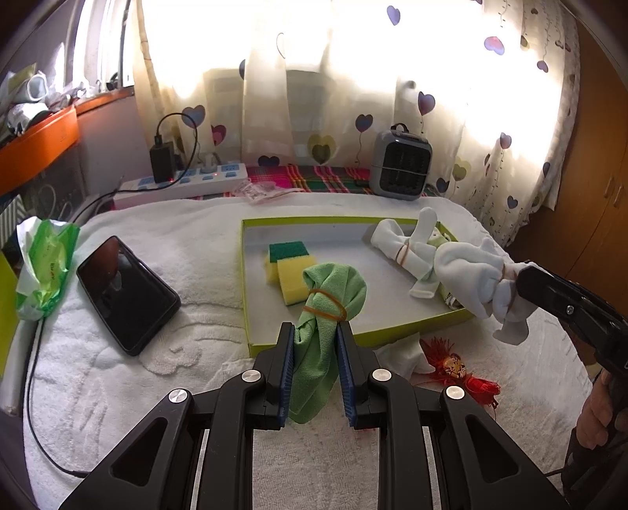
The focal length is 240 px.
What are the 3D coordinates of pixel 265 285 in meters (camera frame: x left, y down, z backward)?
(0.046, 0.018, -0.229)

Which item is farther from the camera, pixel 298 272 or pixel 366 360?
pixel 298 272

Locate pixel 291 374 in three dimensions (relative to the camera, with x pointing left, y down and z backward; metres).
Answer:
(0.009, 0.045, -0.093)

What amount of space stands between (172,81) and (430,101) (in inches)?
22.11

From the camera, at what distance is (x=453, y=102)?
1.345 feet

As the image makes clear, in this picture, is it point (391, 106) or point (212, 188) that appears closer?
point (212, 188)

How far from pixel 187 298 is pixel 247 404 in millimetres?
173

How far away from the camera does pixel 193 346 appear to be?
176 mm

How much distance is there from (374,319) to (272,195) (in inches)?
9.05

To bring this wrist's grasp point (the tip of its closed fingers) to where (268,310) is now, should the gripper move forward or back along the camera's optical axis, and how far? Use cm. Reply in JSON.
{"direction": "forward", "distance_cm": 8.0}

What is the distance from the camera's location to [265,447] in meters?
0.13

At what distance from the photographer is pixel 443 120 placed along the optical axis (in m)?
0.45

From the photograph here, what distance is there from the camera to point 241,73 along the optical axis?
327 mm

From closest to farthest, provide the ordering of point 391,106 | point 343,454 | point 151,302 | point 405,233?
1. point 343,454
2. point 151,302
3. point 405,233
4. point 391,106

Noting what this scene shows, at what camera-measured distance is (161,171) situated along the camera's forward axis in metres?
0.33

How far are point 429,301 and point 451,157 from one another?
1.519ft

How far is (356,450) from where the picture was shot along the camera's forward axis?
13.7 cm

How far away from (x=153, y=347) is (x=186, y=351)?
3.3cm

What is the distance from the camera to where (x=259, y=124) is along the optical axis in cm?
39.2

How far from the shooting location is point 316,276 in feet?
0.41

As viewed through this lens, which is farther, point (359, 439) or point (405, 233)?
point (405, 233)

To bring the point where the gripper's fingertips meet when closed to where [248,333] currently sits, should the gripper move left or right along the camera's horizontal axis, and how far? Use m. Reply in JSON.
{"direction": "left", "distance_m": 0.044}

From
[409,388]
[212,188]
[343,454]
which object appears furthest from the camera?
[212,188]

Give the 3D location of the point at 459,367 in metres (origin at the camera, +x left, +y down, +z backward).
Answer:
(-0.132, 0.092, -0.177)

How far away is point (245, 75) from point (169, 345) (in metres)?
0.41

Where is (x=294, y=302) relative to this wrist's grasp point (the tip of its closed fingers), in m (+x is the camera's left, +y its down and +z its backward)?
(0.016, -0.004, -0.081)

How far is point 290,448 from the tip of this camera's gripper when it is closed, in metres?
0.09
